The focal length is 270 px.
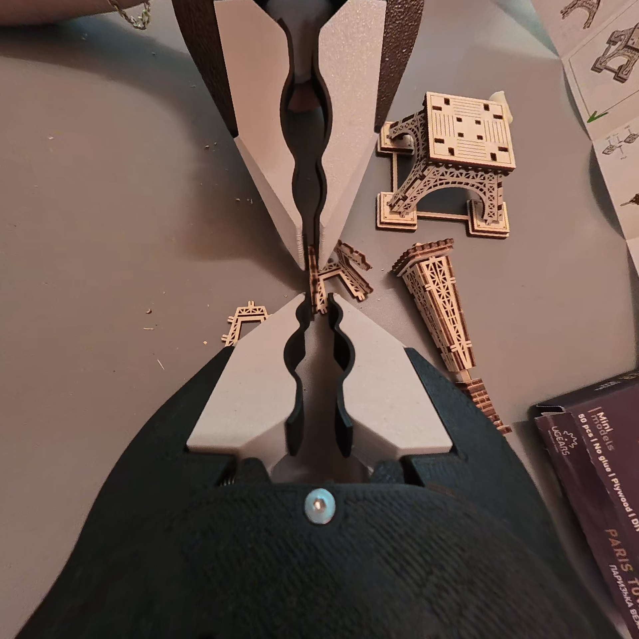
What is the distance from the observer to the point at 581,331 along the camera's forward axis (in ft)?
0.514

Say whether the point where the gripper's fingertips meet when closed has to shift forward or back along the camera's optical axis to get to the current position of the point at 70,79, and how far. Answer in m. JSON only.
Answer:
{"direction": "forward", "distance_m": 0.039}

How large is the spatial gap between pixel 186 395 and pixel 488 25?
359 millimetres

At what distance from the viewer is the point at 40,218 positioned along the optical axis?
0.529 feet

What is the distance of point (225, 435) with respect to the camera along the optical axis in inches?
2.59

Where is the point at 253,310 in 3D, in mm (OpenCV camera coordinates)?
(-37, -5, 150)

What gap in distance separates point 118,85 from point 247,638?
11.60 inches

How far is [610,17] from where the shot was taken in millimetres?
194

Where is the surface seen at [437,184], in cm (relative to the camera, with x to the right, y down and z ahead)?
(6.7, -7.7, 15.3)

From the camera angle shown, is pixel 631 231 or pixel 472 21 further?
pixel 472 21

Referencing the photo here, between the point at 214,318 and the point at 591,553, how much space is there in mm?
220

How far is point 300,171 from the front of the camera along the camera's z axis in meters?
0.179

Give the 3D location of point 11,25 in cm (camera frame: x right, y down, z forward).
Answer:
(-22.8, -21.8, 19.9)

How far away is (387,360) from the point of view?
8.8 centimetres

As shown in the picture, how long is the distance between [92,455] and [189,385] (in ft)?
0.321

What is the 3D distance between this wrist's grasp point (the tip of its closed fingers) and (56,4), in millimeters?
263

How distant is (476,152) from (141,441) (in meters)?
0.189

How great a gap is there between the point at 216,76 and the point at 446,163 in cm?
11.4

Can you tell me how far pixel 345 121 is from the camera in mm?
110

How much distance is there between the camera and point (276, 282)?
15.7cm

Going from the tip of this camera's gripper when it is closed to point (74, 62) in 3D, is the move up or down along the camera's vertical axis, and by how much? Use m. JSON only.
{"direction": "up", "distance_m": 0.173}

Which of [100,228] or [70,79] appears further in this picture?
[70,79]

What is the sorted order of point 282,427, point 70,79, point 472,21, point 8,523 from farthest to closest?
point 472,21
point 70,79
point 8,523
point 282,427

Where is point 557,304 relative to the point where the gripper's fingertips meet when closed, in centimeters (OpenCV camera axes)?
(14.3, 0.6, 0.8)

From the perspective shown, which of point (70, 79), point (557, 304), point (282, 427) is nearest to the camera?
point (282, 427)

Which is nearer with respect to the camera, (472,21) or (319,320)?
(319,320)

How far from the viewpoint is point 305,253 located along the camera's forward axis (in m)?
0.137
